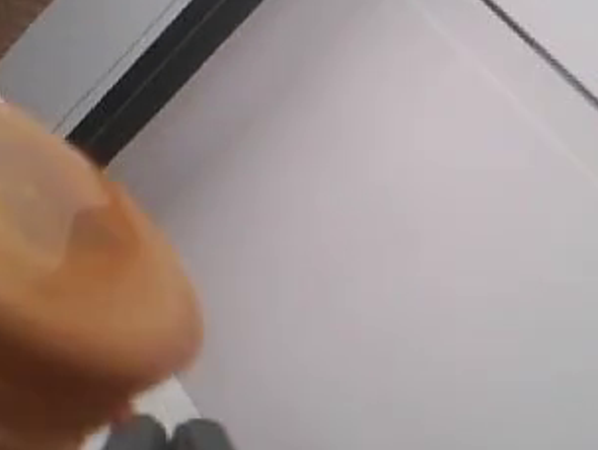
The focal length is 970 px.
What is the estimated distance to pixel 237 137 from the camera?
124.7 centimetres

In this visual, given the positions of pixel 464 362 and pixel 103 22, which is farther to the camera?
pixel 103 22

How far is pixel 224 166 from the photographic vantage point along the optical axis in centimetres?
124.7

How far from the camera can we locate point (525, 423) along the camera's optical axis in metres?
1.04

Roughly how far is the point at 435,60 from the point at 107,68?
0.41m

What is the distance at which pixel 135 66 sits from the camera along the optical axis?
122.5 cm

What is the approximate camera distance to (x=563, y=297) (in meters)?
1.05

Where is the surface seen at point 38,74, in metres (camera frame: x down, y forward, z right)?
(-0.203, 1.271, -0.347)

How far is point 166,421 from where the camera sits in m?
0.65

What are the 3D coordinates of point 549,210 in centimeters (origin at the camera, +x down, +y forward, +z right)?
(-1.5, 107.5, 26.1)

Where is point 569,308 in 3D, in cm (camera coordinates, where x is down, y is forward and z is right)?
(8.6, 104.9, 27.4)

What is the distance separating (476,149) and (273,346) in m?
0.33

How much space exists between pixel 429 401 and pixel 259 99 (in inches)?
16.89

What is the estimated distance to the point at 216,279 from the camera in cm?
122.1

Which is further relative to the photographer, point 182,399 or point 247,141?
point 247,141

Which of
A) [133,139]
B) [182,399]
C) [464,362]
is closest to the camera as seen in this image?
[182,399]

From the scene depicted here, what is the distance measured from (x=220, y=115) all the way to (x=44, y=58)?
0.25m

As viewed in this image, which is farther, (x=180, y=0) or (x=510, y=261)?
(x=180, y=0)

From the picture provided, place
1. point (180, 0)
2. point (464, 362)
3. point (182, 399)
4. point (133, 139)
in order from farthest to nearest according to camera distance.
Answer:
1. point (133, 139)
2. point (180, 0)
3. point (464, 362)
4. point (182, 399)

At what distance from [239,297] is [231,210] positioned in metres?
0.11

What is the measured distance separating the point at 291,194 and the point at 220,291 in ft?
0.49

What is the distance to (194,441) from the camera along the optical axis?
109mm

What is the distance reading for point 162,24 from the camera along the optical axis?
1.21m
